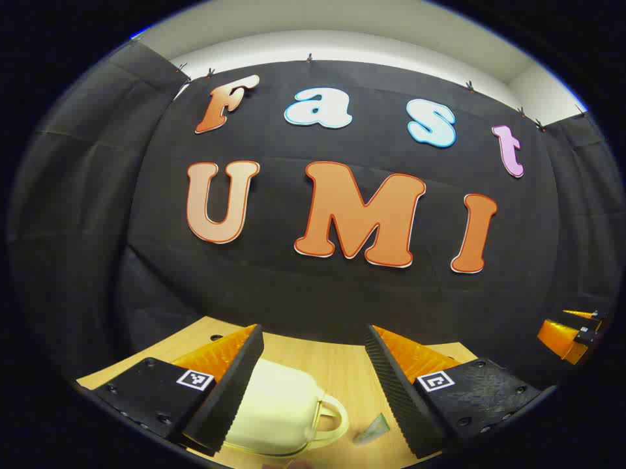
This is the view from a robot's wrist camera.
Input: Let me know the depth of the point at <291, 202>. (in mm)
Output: Approximately 646 millimetres.
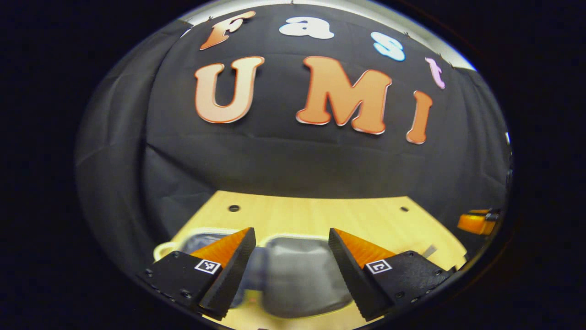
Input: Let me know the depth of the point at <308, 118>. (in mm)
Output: Approximately 517 millimetres.
